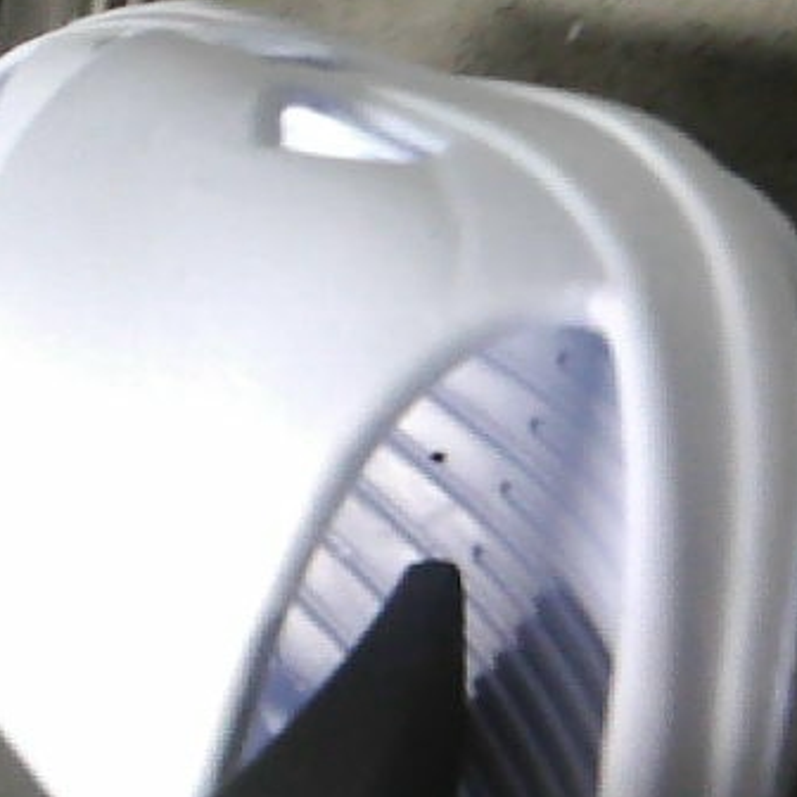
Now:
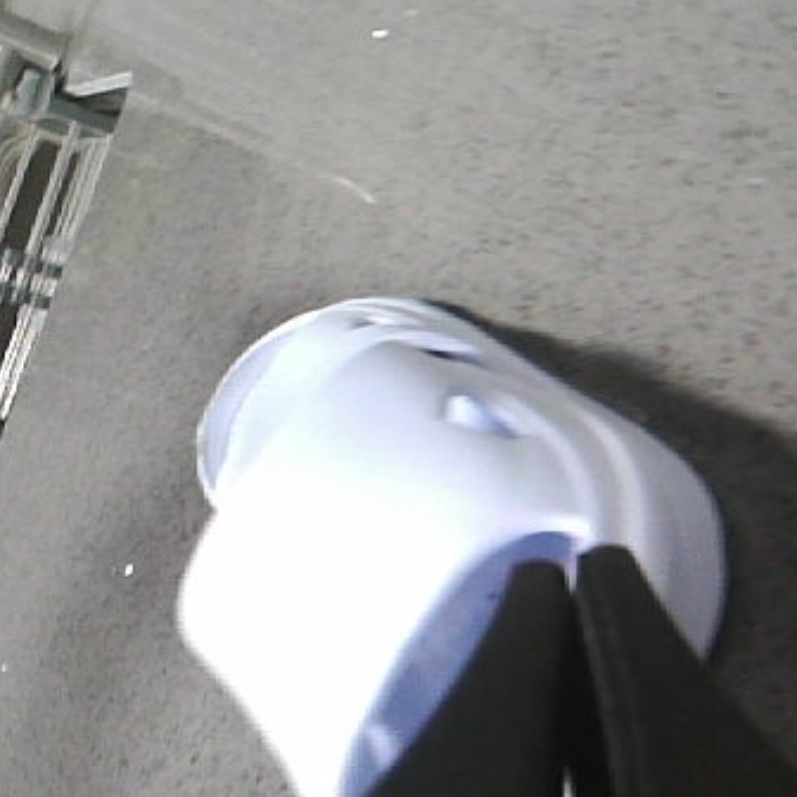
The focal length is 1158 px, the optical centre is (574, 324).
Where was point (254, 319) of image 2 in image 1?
hidden
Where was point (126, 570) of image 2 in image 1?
hidden
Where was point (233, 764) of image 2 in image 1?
hidden
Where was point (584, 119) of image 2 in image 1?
out of view
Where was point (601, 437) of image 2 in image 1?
moved
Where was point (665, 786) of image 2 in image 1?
on the gripper
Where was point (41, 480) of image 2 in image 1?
hidden
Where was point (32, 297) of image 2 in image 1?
hidden
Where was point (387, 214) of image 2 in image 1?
out of view
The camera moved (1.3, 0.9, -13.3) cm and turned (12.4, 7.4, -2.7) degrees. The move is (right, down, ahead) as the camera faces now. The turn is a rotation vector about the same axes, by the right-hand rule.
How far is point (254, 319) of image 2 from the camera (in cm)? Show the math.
In image 1: hidden, so can't triangulate
Depth by eye ≈ 55.4 cm
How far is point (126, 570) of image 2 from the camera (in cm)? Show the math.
In image 1: hidden, so can't triangulate
Depth by eye ≈ 57.3 cm
